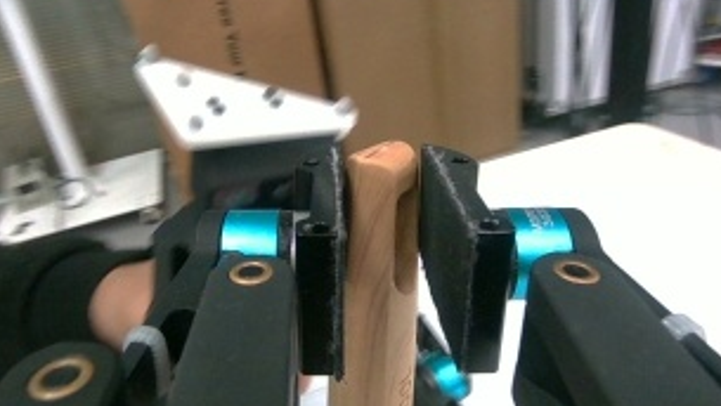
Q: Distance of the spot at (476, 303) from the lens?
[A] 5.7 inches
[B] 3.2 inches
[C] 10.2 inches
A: [B]
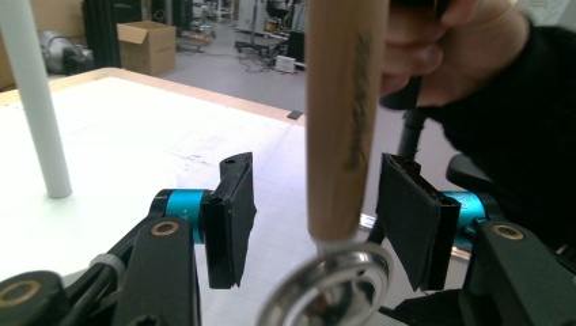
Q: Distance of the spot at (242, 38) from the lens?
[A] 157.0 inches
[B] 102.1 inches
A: [A]
